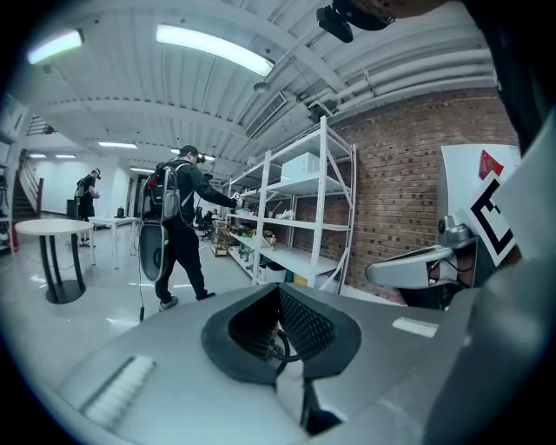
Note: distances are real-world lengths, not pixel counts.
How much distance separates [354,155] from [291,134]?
129.1 centimetres

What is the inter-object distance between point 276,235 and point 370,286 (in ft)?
5.610

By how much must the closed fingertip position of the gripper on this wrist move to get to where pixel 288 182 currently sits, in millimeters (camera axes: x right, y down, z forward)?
(112, -426, 1209)

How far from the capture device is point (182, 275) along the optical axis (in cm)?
170.1

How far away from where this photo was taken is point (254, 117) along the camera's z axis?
211.4cm

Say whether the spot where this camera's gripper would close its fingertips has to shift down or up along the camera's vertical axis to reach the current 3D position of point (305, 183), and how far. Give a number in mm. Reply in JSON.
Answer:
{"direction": "up", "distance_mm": 398}

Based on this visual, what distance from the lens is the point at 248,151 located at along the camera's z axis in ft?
11.646

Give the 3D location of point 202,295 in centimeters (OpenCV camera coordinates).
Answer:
(-79.5, 81.7, 117.6)

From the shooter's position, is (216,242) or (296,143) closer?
(296,143)

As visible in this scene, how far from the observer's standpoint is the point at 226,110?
6.221 feet

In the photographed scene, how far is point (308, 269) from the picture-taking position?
1.116 m

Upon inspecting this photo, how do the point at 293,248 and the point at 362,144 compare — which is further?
the point at 293,248

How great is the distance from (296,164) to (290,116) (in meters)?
1.025

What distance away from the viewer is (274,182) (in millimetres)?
2630

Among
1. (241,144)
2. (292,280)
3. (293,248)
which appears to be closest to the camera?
(292,280)

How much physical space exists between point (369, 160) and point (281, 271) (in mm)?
1605

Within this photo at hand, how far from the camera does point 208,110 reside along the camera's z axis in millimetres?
1844

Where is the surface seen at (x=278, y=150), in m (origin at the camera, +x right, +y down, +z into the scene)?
(0.027, -1.475, 2.641)

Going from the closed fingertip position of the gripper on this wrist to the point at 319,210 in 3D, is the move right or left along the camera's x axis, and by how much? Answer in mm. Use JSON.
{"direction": "right", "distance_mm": 312}

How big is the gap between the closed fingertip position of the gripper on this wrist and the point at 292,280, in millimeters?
1612

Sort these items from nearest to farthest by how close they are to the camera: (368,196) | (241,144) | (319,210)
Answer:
(319,210)
(368,196)
(241,144)

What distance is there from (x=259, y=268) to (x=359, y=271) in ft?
3.952

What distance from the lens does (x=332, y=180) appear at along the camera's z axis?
1.097m

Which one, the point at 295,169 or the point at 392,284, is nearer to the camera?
the point at 392,284

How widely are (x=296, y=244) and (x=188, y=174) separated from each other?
1717mm

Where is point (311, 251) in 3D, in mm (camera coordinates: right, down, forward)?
(488, 467, 1803)

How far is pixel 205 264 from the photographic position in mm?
2275
